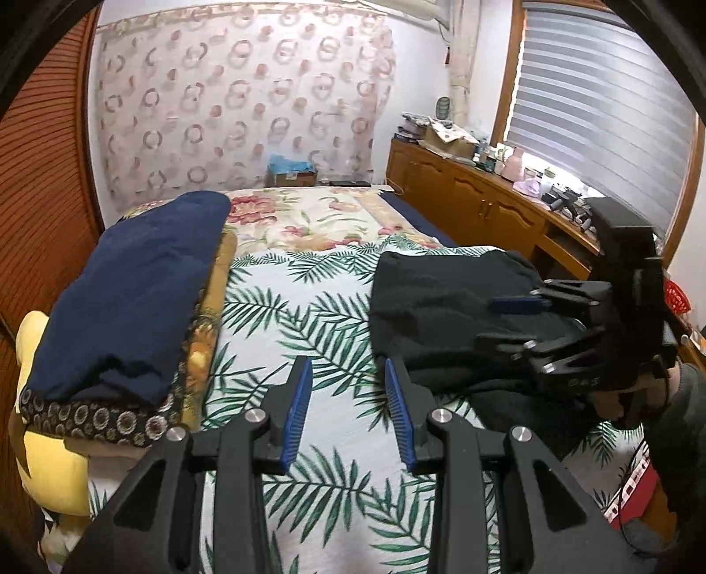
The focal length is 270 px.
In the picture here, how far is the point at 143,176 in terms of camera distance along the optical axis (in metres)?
1.397

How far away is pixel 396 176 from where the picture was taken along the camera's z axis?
7.133 ft

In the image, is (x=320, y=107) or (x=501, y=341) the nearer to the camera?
(x=501, y=341)

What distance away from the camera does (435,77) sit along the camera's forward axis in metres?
1.749

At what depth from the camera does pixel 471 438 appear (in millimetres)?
65

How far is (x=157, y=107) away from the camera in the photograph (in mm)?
1142

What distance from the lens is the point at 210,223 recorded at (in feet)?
0.855

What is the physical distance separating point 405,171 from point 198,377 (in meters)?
2.217

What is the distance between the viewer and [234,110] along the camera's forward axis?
1.432m

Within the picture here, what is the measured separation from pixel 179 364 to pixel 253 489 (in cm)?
15.0

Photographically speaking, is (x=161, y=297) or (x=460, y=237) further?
(x=460, y=237)

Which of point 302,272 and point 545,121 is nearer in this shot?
point 302,272

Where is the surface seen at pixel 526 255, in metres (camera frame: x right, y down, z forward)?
(0.933, -0.206, 1.218)

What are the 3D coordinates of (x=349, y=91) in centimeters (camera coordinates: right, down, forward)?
(-1.1, -152.6, 162.8)

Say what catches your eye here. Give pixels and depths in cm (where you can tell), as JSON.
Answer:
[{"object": "yellow pillow", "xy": [48, 458]}, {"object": "wooden cabinet", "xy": [477, 198], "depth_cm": 144.7}, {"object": "palm-leaf sheet", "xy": [287, 319], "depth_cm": 29.2}, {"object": "black garment", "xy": [445, 309], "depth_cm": 29.0}, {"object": "floral bedspread", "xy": [317, 216], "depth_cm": 113.8}]

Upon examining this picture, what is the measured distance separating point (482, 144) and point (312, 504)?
85.39 inches

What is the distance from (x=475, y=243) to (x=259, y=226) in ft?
4.121

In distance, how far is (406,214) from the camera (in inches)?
51.18
